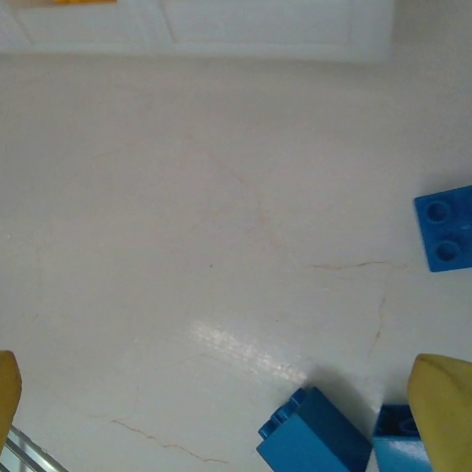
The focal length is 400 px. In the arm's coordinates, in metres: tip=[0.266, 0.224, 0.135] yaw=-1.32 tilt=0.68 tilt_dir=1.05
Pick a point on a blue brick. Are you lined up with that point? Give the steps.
Blue brick: at (466, 223)
Where the gripper would land if lowered straight down: (334, 294)
Error right in the image: about 0.055 m
Error up in the image: about 0.036 m
Image right, in the arm's axes = (cos(yaw), sin(yaw)) = (cos(-1.32), sin(-1.32)) = (0.248, -0.969)
Image up, in the arm's axes = (-sin(yaw), cos(yaw)) = (0.969, 0.248)
Move = error right * image right + error up * image up = 0.055 * (0.248, -0.969) + 0.036 * (0.969, 0.248) = (0.049, -0.044) m
Goal = tip + move = (0.266, 0.224) + (0.049, -0.044) = (0.315, 0.180) m
Distance to move = sqrt(0.049^2 + (-0.044)^2) = 0.066 m
Lined up (within 0.02 m)? 0.066 >= 0.02, so no
